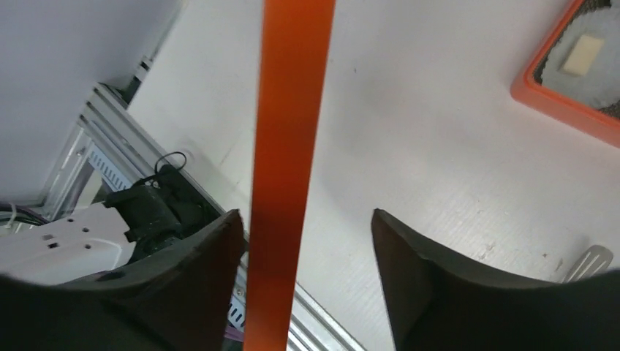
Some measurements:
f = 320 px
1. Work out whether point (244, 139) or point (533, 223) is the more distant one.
point (244, 139)
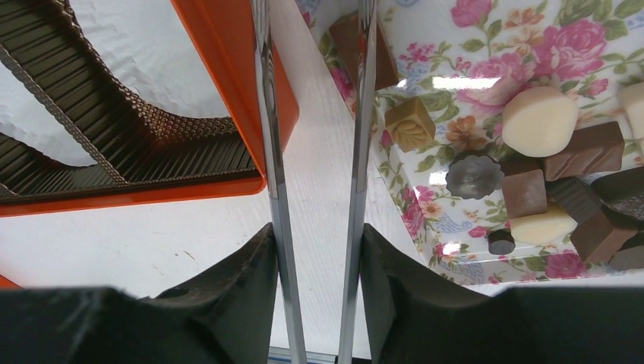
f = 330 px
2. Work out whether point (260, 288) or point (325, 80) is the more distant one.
point (325, 80)
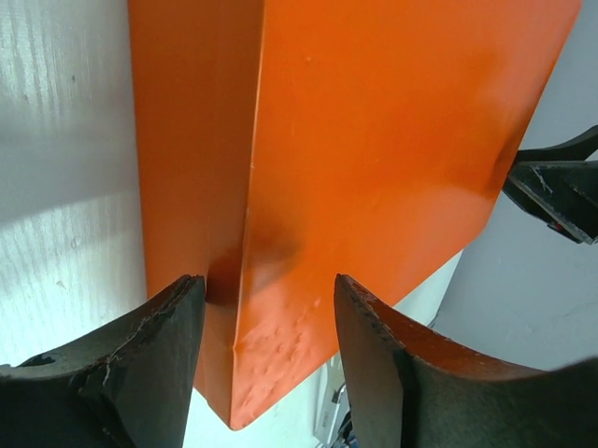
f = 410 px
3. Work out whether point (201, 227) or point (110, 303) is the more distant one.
point (110, 303)
